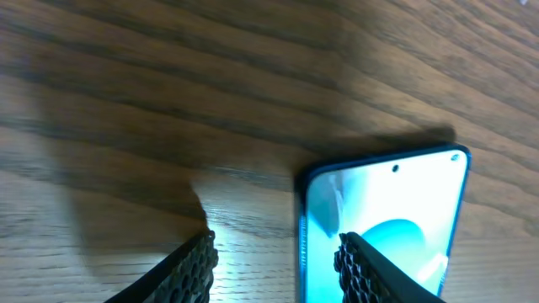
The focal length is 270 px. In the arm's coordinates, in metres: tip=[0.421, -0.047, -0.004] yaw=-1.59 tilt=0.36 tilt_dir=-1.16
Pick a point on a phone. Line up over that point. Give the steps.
Phone: at (386, 197)
Going straight down, the gripper lands at: (262, 236)
Error right in the picture ≈ 0.047 m
Error up in the picture ≈ 0.013 m
Picture right, in the arm's axes = (cos(yaw), sin(yaw)) = (cos(-1.59), sin(-1.59)) = (-0.019, -1.000)
Picture up, in the arm's axes = (-sin(yaw), cos(yaw)) = (1.000, -0.019)
Move = error right × picture right + error up × picture up = 0.047 × (-0.019, -1.000) + 0.013 × (1.000, -0.019) = (0.012, -0.047) m
Target = tip + move = (0.421, -0.047) + (0.012, -0.047) = (0.433, -0.094) m
Length of the move = √(0.012² + (-0.047)²) = 0.049 m
Already lined up (within 0.02 m)? 0.049 ≥ 0.02, so no
